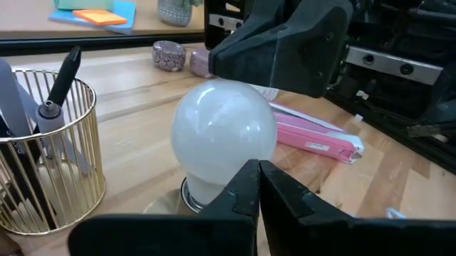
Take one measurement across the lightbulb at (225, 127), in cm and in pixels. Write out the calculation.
Real size: about 5.9 cm
Edge pixels: (179, 161), (265, 99)
Size in pixels = sqrt((265 - 179)^2 + (161 - 99)^2) = 106 px
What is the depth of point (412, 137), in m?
0.461
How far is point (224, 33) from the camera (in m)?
0.202
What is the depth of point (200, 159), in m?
0.119
